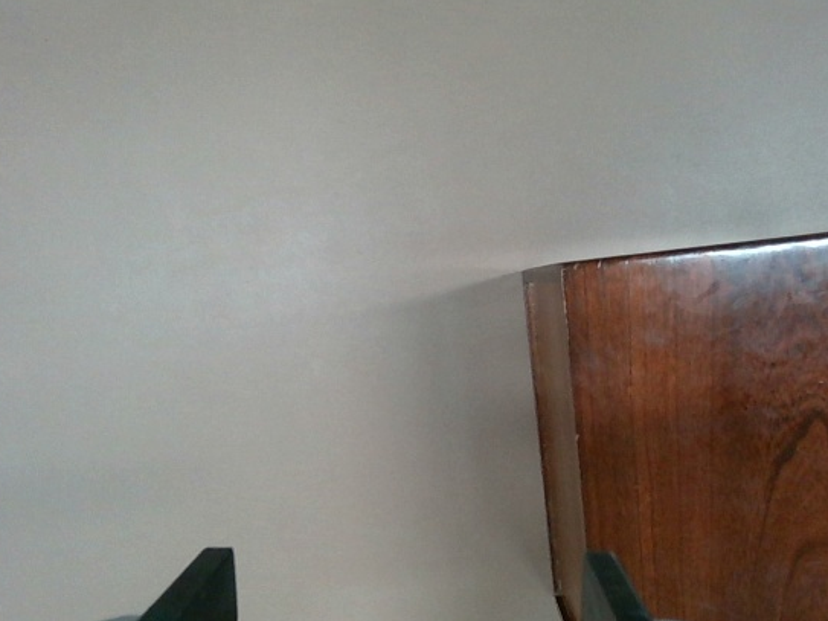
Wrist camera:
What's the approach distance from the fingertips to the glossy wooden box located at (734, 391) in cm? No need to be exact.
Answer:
22
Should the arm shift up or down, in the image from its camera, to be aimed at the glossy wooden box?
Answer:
up
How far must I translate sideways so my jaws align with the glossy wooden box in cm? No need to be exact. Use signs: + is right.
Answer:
+20
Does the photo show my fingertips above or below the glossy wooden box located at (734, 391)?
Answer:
below
